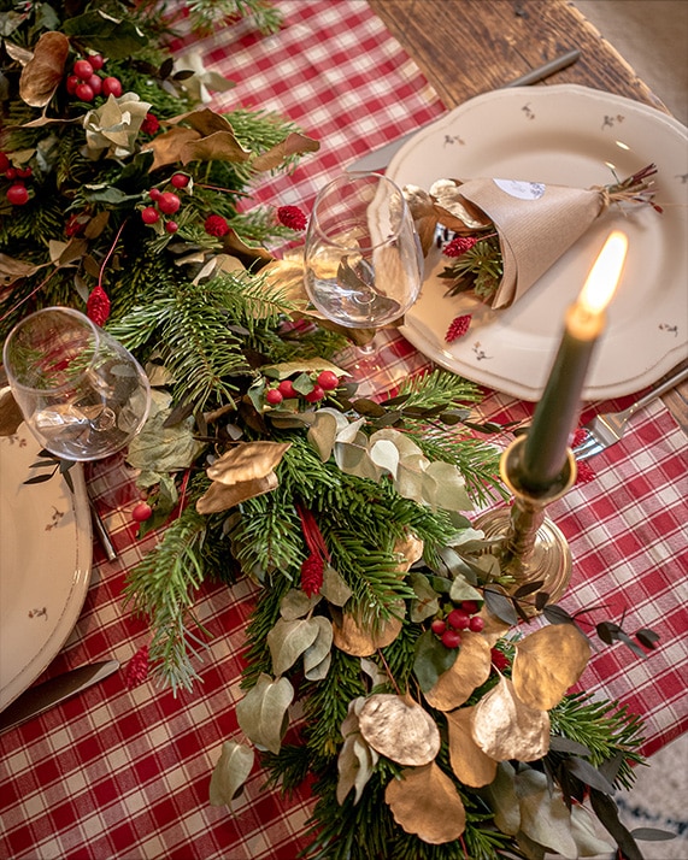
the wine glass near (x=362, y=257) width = 8.1 cm
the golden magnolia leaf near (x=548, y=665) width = 5.4 cm
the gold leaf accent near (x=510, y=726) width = 4.9 cm
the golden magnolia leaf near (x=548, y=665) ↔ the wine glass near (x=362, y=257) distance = 30.0 cm
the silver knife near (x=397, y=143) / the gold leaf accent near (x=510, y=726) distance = 49.5 cm
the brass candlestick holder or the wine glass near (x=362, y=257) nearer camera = the brass candlestick holder
